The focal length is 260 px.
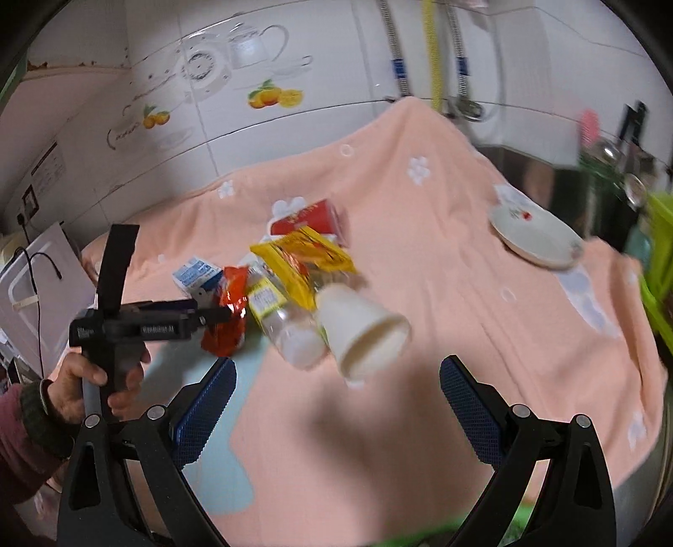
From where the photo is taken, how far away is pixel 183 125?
1.199 feet

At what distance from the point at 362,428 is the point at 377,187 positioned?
375mm

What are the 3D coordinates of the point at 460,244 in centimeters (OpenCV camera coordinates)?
(18.7, -6.2, 35.3)

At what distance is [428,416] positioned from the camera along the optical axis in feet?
0.630

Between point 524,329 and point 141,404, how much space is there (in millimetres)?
468

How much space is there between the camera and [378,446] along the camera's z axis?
0.182m

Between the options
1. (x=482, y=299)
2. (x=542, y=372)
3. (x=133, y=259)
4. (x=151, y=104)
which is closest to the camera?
(x=542, y=372)

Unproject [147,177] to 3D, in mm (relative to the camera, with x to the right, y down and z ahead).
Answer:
(-399, -231, 408)

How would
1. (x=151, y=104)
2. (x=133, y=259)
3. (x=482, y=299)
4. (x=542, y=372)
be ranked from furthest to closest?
(x=133, y=259) → (x=151, y=104) → (x=482, y=299) → (x=542, y=372)

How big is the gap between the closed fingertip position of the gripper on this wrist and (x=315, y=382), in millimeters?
130

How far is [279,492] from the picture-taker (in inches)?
6.35

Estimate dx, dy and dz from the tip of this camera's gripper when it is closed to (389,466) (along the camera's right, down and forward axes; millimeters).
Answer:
(42, 107, 39)

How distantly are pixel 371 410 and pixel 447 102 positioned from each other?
1.811 feet

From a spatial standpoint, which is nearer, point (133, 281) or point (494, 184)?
point (494, 184)

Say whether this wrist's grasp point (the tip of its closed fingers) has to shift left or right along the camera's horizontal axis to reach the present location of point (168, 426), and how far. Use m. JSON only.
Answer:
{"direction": "left", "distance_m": 0.054}

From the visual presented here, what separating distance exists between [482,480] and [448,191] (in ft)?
1.305

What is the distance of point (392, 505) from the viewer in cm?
14.1

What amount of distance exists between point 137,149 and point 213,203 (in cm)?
23.2

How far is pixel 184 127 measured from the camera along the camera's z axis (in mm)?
369

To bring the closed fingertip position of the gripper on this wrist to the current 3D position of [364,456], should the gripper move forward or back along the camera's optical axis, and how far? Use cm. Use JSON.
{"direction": "forward", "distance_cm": 4.9}

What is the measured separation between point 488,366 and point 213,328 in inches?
12.11

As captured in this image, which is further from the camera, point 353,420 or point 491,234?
point 491,234

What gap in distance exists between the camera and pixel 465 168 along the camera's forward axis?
0.375 meters

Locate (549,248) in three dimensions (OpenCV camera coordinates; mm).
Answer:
(346, -62, 309)

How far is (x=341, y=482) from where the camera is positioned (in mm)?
163

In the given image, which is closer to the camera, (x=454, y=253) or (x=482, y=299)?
(x=482, y=299)

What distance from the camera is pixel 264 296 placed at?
0.273m
